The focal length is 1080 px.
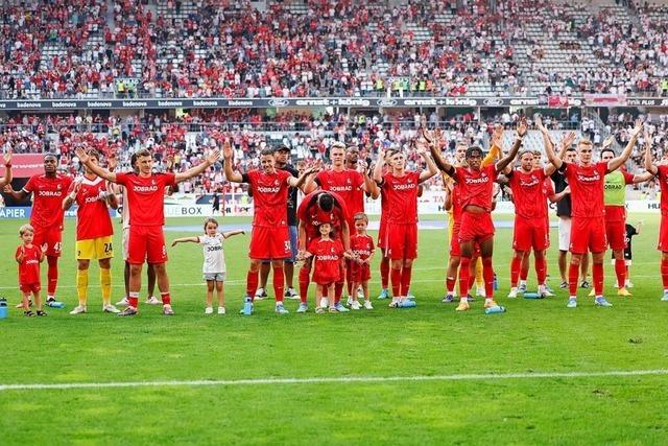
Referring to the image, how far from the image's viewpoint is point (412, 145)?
56.1 metres

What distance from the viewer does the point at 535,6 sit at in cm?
6775

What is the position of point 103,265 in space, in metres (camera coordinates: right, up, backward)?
(-3.06, -0.57, -14.36)

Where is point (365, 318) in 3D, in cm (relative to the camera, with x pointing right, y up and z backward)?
(39, -117, -1331)

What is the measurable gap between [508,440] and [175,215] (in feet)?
137

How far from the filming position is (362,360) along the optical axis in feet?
33.2

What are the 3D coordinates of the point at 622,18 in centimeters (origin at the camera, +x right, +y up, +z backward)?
(1817, 1288, -6800)

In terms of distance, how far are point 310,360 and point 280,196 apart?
407 centimetres

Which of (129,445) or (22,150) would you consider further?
(22,150)

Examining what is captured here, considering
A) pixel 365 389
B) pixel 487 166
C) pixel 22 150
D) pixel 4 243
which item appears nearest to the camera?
pixel 365 389

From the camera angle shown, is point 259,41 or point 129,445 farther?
point 259,41

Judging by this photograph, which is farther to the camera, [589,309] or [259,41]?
[259,41]

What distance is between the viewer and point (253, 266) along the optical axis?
13773 mm

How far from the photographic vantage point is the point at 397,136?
192 ft

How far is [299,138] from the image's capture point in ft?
190

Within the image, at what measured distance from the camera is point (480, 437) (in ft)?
24.3

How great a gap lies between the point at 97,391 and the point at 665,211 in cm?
903

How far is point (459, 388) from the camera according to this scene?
351 inches

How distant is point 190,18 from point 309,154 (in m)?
13.7

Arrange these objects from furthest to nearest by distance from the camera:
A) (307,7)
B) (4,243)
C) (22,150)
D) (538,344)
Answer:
1. (307,7)
2. (22,150)
3. (4,243)
4. (538,344)

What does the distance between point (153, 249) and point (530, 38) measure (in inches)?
2174

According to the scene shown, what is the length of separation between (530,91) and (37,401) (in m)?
55.0

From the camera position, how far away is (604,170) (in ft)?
47.2
